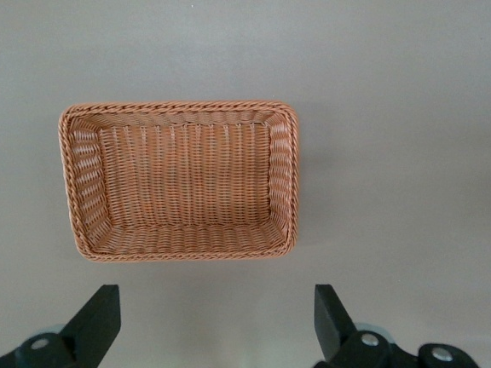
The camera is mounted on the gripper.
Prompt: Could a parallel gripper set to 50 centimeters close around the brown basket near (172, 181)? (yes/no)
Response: yes

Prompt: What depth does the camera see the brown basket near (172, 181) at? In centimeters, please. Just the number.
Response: 54.6

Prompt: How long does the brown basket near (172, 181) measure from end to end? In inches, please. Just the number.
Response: 13.4

